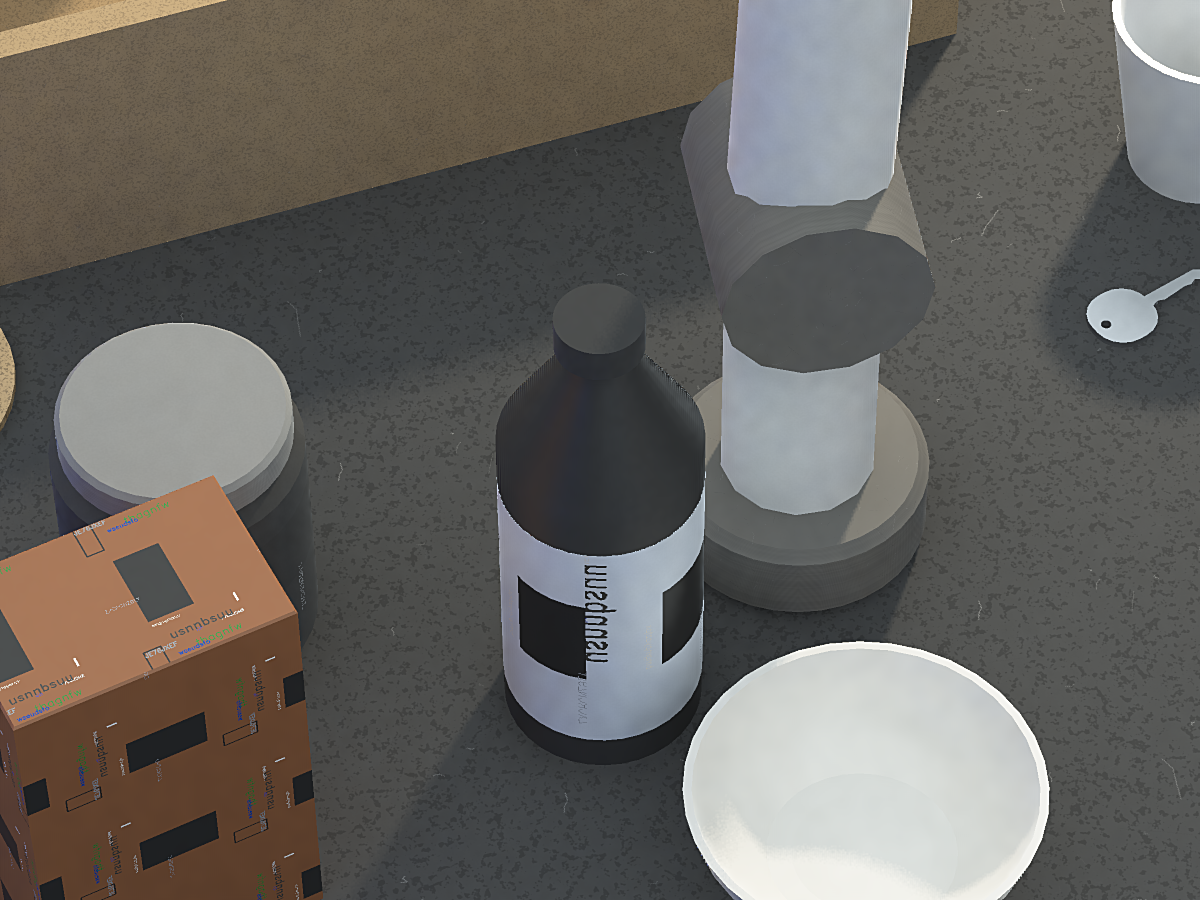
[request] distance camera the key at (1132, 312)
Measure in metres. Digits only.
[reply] 1.87
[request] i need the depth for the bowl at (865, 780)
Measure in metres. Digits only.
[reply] 1.73
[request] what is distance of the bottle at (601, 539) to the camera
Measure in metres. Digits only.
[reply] 1.64
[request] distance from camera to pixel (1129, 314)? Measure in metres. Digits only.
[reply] 1.87
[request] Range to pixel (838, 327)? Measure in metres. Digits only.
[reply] 1.67
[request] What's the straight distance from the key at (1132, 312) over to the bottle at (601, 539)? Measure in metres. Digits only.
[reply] 0.31
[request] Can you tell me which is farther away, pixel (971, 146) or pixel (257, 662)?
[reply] pixel (971, 146)
